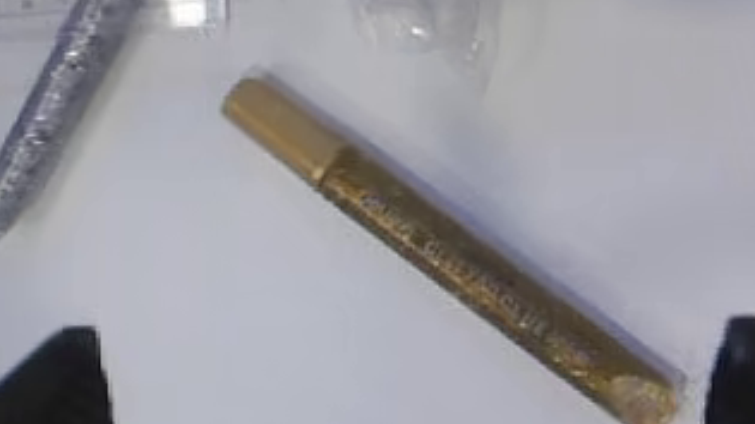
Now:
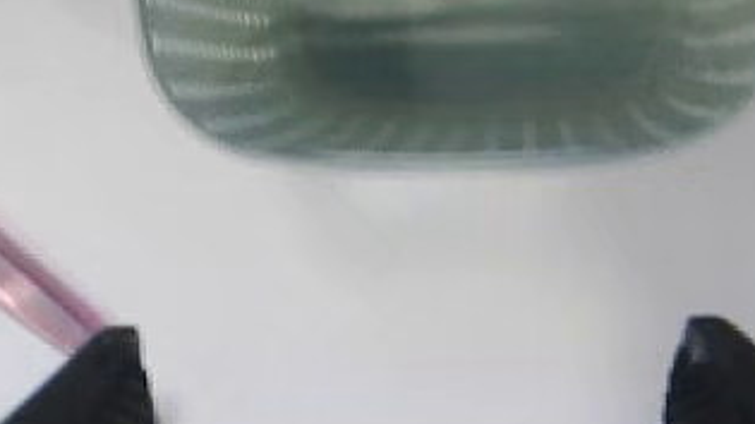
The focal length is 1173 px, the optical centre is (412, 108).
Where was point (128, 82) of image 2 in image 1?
out of view
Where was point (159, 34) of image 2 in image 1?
out of view
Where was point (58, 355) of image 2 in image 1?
out of view
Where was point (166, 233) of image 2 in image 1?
out of view
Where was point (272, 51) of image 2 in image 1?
out of view
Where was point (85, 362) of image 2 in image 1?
on the gripper
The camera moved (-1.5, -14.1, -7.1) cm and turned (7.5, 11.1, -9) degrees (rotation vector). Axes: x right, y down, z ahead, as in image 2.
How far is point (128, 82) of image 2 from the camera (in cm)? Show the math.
In image 1: out of view, so can't triangulate
Depth ≈ 36.7 cm
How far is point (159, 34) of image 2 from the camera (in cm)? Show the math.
In image 1: out of view, so can't triangulate
Depth ≈ 27.7 cm
